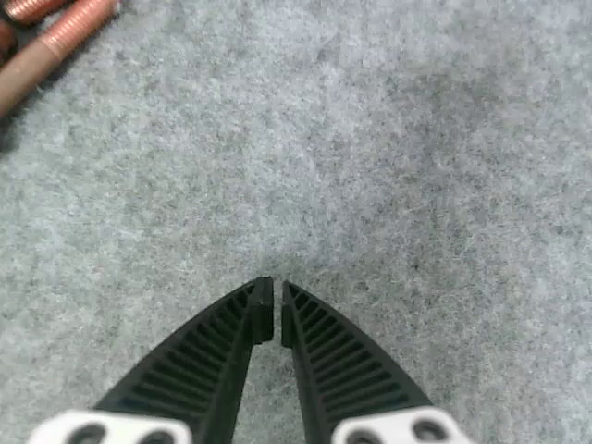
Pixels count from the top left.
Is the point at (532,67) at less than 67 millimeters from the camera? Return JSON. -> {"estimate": false}
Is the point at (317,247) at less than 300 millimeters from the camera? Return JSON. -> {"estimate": true}
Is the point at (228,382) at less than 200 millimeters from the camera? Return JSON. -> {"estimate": true}
